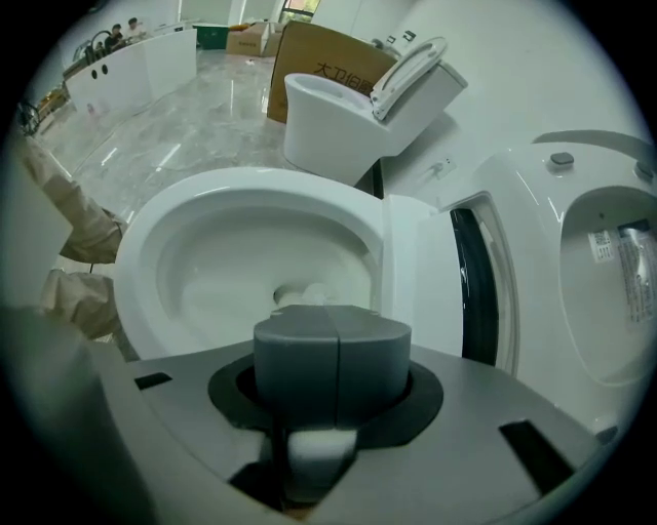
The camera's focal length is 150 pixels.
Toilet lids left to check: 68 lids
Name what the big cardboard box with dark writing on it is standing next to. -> A white toilet
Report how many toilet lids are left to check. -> 68 lids
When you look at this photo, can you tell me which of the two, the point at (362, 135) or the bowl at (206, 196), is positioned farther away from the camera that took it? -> point at (362, 135)
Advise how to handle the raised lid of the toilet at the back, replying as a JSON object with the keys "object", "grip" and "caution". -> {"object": "raised toilet lid", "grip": "hold it by its outer rim", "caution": "lower it slowly so it does not slam"}
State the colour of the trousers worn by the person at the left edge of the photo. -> The trousers are beige.
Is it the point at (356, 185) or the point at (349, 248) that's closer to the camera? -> point at (349, 248)
